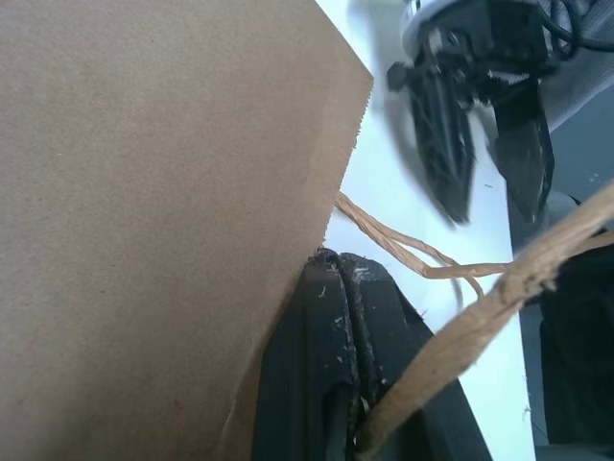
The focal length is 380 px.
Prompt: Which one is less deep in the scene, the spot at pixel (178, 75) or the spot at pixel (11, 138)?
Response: The spot at pixel (11, 138).

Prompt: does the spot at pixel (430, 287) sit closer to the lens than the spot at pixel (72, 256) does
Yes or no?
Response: No.

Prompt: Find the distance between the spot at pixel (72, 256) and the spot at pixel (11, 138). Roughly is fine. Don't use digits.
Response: One inch.

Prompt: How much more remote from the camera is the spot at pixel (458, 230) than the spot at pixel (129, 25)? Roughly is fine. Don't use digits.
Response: Four inches.

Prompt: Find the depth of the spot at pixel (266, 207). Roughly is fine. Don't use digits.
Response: Four inches.

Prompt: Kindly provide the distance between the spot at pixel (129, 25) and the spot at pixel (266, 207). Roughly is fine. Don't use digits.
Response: Two inches.

